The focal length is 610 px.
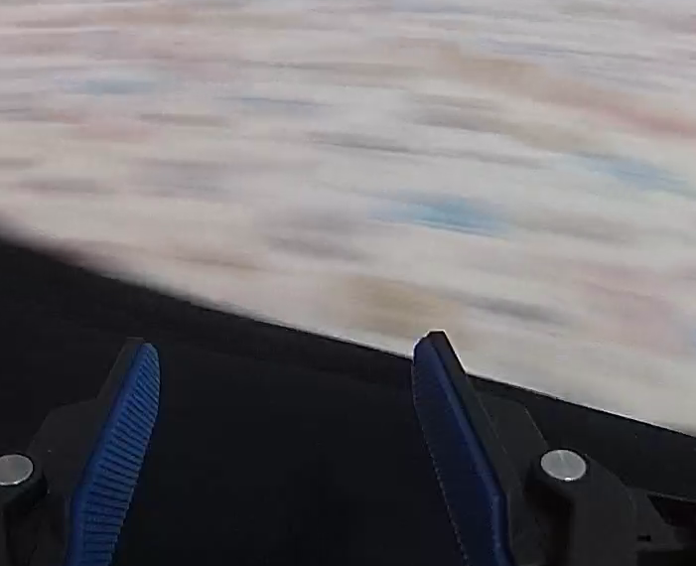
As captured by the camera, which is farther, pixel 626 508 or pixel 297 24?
pixel 297 24

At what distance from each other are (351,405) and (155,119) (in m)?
0.23

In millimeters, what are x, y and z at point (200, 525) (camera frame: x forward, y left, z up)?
(200, 49, -87)

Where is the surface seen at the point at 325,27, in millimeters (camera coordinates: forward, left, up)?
(456, 16, 202)

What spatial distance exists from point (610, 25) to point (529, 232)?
0.970 ft

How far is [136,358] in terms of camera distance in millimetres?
109

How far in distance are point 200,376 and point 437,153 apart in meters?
0.20

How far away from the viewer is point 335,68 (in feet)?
1.34

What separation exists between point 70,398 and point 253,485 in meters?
0.08

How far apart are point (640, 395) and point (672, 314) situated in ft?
0.17

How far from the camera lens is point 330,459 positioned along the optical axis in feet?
0.73

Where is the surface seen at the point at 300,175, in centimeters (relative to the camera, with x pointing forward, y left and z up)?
(33.7, 2.6, 6.0)

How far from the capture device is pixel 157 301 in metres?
0.27

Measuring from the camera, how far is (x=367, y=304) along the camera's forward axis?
27.6 cm

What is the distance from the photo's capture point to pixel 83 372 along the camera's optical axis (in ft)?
0.79

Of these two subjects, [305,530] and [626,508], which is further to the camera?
[305,530]

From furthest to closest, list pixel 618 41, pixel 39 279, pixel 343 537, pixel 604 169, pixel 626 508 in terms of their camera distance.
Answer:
pixel 618 41
pixel 604 169
pixel 39 279
pixel 343 537
pixel 626 508

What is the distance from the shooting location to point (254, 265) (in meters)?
0.29

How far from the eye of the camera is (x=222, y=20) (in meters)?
0.46

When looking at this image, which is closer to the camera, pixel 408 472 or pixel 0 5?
pixel 408 472

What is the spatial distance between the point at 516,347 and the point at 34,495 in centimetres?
22.0

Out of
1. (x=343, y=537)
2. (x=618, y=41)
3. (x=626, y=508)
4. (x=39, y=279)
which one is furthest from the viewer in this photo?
(x=618, y=41)

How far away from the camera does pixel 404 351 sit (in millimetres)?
259
